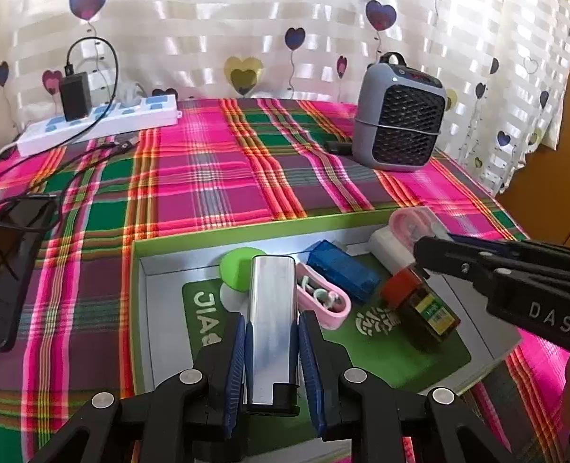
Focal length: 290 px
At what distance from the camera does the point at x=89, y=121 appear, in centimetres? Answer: Around 31.6cm.
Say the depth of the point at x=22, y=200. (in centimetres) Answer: Somewhere near 20.4cm.
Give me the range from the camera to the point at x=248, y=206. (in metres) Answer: It's 0.256m away.
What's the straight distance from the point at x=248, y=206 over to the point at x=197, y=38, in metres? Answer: Somewhere around 0.330m.
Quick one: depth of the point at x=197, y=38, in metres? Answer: 0.377m.
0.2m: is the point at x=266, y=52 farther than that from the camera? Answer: Yes
